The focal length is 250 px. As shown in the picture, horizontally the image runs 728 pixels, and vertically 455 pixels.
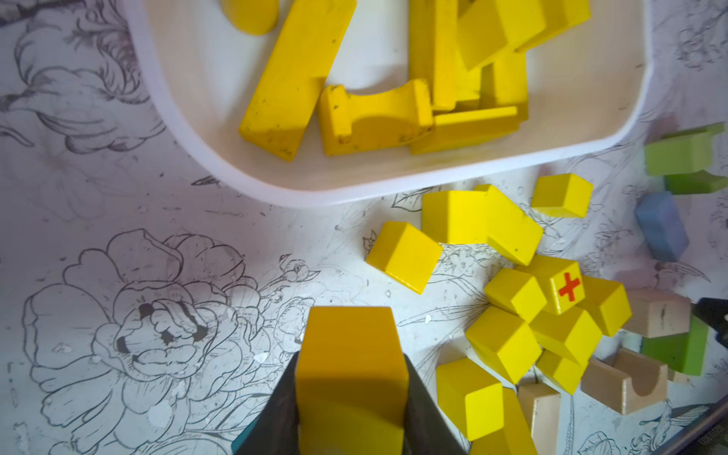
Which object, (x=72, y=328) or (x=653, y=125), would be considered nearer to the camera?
(x=72, y=328)

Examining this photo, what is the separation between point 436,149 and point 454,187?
0.125 ft

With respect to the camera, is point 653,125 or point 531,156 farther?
point 653,125

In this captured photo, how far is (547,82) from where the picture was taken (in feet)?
0.59

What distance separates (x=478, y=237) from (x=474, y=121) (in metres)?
0.06

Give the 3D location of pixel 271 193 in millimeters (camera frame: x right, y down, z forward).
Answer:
(-27, -9, 85)

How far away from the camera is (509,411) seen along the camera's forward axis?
19.4 centimetres

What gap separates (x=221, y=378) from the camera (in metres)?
0.14

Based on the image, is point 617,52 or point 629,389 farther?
point 629,389

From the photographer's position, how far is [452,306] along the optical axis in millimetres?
188

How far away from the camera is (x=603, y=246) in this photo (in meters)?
0.23

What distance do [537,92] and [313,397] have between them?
0.754 ft

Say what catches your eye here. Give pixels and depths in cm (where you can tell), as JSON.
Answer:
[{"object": "yellow block", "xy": [351, 338]}, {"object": "red cross", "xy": [567, 287], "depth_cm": 17.9}]

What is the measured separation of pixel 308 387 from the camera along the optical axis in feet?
0.23

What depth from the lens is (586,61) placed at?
0.525 ft

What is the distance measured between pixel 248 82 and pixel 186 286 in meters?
0.11

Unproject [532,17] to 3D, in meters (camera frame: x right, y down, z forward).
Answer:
(0.099, -0.104, 0.138)

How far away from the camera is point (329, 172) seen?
0.15 metres
